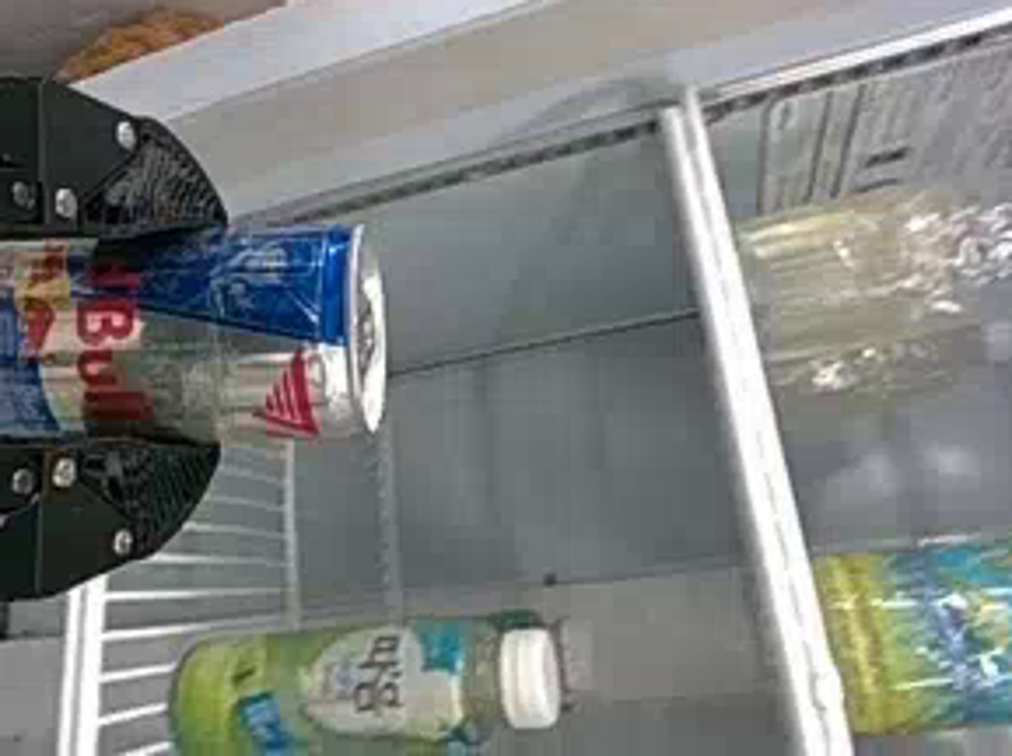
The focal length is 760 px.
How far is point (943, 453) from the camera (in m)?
0.546
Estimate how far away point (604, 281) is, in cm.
51.9
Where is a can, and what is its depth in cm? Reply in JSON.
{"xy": [197, 334], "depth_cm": 15.3}
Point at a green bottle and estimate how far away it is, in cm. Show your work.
Pixel: (418, 680)
Endpoints: (172, 696), (557, 680)
Span in the image = sqrt((557 - 172)^2 + (696 - 680)^2) = 385 px
Physical span: about 17.9 cm
Distance = focal length * physical span / span in the image = 760 * 17.9 / 385 = 35.3 cm
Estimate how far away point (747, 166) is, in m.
0.388
